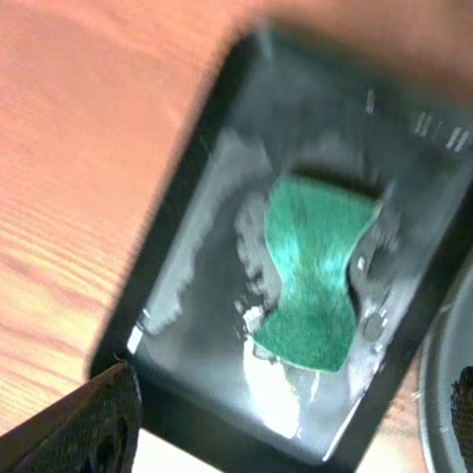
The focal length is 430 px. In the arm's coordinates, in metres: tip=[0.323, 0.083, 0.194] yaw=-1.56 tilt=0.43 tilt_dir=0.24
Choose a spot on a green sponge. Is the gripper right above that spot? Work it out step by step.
Green sponge: at (321, 217)
Going straight down, the gripper lands at: (323, 280)
Offset right in the image ≈ -0.002 m
Offset up in the image ≈ 0.040 m
Image right, in the arm's axes = (cos(yaw), sin(yaw)) = (cos(-1.56), sin(-1.56)) = (0.011, -1.000)
Image up, in the arm's axes = (-sin(yaw), cos(yaw)) = (1.000, 0.011)
Move = offset right × image right + offset up × image up = -0.002 × (0.011, -1.000) + 0.040 × (1.000, 0.011) = (0.040, 0.002) m
Goal = tip + move = (0.323, 0.083) + (0.040, 0.002) = (0.363, 0.085) m
Length of the move = √(0.040² + 0.002²) = 0.040 m
Lined up (within 0.02 m)? 0.040 ≥ 0.02, so no
